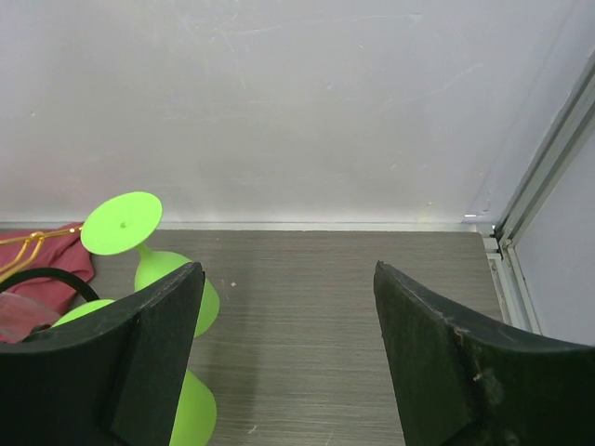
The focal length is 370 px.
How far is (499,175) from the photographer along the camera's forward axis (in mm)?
524

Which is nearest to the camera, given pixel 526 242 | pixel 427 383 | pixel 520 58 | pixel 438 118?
pixel 427 383

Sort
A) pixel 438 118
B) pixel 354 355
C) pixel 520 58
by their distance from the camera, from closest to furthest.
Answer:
pixel 520 58 < pixel 438 118 < pixel 354 355

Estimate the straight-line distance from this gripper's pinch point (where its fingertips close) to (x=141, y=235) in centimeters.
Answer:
20.8

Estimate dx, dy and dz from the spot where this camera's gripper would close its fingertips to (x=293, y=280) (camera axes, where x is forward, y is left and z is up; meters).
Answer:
(0.420, -0.003, -0.065)

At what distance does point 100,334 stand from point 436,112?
0.466m

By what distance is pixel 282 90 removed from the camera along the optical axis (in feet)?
1.470

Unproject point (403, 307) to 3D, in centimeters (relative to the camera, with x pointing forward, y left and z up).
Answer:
(11.1, -3.4, -2.4)

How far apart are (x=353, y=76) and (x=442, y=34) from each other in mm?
101

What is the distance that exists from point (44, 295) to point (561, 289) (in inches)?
29.59

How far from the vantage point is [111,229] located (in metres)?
0.326

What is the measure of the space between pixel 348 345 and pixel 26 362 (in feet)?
1.585

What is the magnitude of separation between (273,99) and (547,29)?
0.298 m

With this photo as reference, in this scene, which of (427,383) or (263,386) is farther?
(263,386)

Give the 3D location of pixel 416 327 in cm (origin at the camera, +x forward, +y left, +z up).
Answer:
(10.0, -3.4, -2.8)

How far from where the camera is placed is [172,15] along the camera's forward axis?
0.388 m

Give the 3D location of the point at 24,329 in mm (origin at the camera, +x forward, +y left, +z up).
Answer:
(449, 333, -127)

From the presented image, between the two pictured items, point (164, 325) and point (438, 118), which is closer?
point (164, 325)

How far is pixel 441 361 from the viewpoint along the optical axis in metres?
0.083

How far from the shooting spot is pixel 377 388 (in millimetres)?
462

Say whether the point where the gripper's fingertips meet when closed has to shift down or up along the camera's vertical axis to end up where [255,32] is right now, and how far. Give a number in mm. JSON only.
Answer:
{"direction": "up", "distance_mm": 229}

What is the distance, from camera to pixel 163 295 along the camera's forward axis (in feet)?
0.349

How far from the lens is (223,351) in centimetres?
51.3

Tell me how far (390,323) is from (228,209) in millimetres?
542

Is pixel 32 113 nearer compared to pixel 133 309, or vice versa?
pixel 133 309

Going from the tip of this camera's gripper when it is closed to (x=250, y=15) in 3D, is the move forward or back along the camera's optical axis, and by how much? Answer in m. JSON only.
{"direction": "forward", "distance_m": 0.231}

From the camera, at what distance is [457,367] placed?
7.5cm
